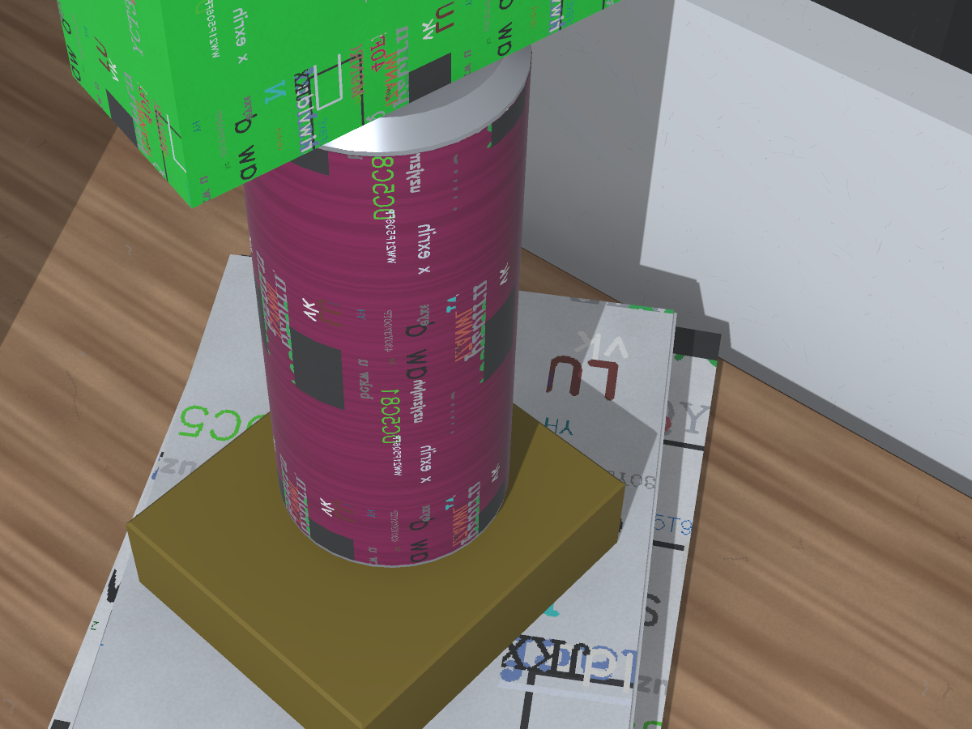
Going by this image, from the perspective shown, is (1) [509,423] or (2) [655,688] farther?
(2) [655,688]

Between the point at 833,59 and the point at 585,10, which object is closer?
the point at 585,10

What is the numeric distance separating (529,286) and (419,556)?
160 millimetres

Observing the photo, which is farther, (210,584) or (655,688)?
(655,688)

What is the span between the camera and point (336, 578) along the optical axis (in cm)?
38.9

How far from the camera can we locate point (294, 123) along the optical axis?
27.5 cm

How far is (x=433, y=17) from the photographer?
11.00 inches

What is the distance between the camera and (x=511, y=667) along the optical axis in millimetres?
405

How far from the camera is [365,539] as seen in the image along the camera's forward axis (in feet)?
1.240

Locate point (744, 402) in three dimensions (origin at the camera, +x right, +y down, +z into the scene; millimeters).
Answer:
(74, 11, 500)

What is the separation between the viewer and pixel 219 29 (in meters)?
0.252

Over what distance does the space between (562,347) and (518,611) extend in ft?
0.302

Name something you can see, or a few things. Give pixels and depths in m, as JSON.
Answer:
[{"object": "can", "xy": [397, 319], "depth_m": 0.322}]

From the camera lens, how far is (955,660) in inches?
17.62

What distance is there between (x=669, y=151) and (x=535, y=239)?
76 millimetres

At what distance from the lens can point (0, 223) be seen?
1.766 ft

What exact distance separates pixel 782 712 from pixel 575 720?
0.068 meters

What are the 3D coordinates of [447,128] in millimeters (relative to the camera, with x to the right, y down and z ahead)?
(-6, -39, 291)
